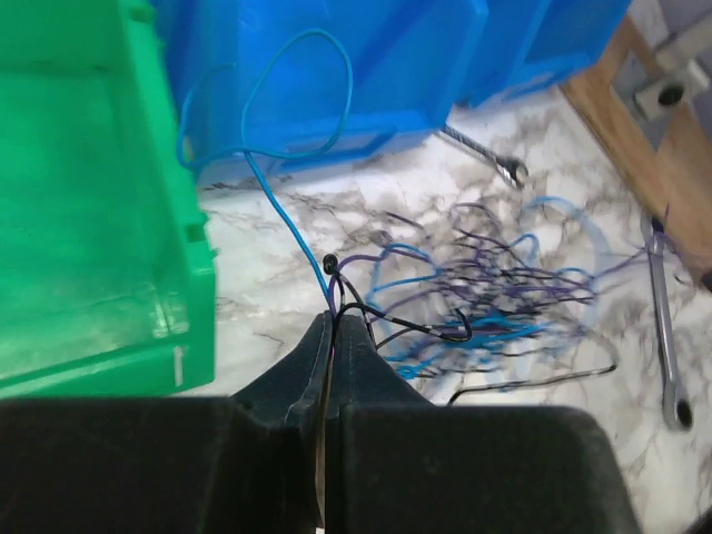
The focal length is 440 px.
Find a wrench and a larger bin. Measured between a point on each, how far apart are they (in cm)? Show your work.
Wrench: at (675, 405), depth ≈ 42.0 cm
Larger bin: at (107, 277), depth ≈ 20.8 cm
Difference across the image ≈ 44.9 cm
Depth difference = 42.0 - 20.8 = 21.2 cm
Straight-line distance = sqrt(difference across the image^2 + depth difference^2) = sqrt(44.9^2 + 21.2^2) = 49.7 cm
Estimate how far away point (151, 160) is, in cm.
16.8
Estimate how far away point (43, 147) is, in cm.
20.6
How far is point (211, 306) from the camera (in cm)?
16.6
